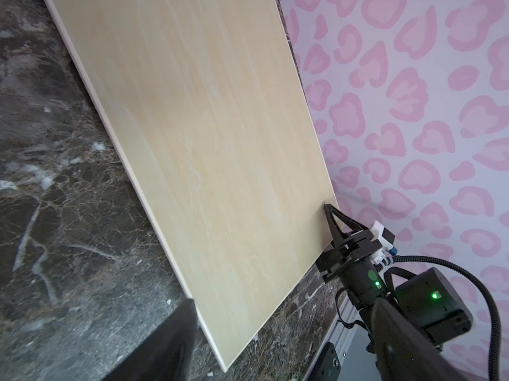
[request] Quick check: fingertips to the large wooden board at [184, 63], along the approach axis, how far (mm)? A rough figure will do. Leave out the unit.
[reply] 213
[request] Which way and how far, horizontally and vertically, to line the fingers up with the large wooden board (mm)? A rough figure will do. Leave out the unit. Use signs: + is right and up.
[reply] [-111, +96]
